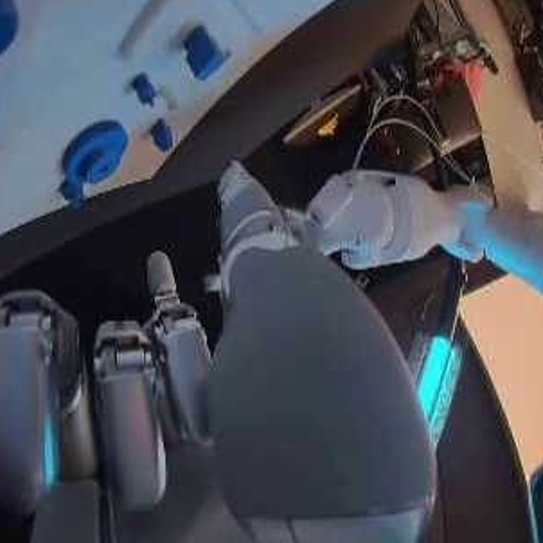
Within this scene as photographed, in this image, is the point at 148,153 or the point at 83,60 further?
the point at 148,153

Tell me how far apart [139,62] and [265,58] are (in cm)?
17.0

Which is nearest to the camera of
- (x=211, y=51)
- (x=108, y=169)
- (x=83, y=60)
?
(x=83, y=60)

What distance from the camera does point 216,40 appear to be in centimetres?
15.8

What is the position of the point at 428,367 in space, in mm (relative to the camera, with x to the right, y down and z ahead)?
(371, 167, 489)

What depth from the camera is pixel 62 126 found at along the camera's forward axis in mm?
117

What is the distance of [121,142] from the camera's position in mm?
175

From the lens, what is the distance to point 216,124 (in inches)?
13.39

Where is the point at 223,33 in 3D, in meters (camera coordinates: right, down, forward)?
(-0.031, -0.152, 0.157)

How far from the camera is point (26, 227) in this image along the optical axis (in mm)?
164

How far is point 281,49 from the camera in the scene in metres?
0.246

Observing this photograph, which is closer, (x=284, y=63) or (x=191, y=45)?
(x=191, y=45)

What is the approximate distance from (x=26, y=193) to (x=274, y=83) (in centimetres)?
33.3

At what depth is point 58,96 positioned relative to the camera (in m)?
0.095

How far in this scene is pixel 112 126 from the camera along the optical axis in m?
0.158

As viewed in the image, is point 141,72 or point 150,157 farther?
point 150,157

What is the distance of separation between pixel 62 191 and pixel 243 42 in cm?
20.5

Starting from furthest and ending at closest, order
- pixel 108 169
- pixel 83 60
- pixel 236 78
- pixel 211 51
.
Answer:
pixel 236 78 > pixel 108 169 > pixel 211 51 > pixel 83 60

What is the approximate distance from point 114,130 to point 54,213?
123 mm

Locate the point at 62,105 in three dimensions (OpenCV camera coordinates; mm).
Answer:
(-127, -90, 103)

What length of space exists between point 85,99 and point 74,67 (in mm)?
31

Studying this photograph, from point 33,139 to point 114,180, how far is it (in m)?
0.156

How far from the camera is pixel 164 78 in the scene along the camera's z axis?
0.165 meters
